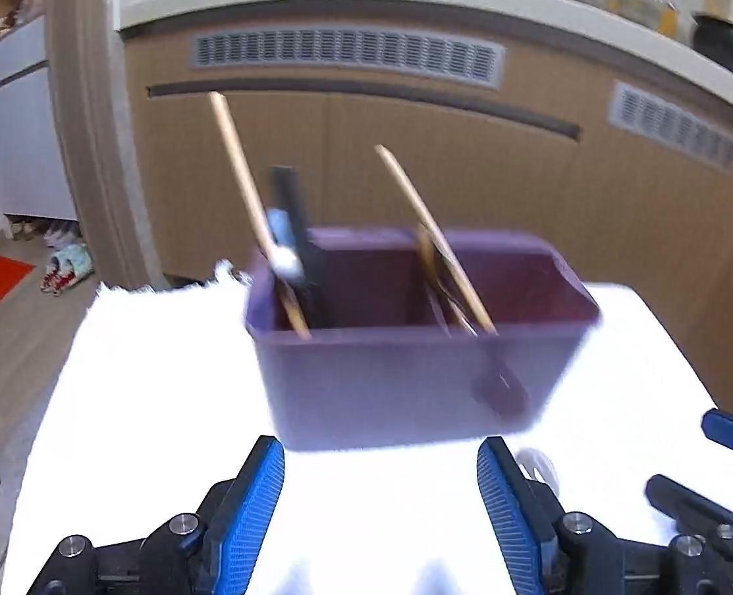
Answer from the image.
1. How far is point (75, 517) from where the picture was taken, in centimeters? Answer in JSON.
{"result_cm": 17.8}
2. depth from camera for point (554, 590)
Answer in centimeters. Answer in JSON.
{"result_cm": 5.4}
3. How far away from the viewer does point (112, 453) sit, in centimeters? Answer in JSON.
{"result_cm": 21.9}
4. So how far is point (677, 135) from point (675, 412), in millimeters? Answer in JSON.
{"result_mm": 542}
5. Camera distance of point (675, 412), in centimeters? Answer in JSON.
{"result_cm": 27.0}
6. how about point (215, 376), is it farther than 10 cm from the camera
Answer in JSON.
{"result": true}
